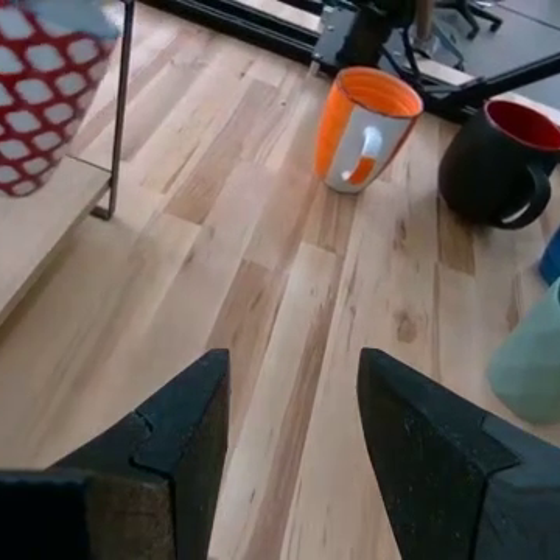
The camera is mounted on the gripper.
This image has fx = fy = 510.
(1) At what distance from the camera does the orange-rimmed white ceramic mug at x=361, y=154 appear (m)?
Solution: Roughly 0.452m.
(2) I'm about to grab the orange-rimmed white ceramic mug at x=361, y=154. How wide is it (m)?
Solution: Roughly 0.080m.
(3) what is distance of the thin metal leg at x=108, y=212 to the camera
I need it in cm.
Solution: Roughly 42.1cm.
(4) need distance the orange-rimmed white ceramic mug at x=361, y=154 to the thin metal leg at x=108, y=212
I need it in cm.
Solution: Roughly 22.8cm.
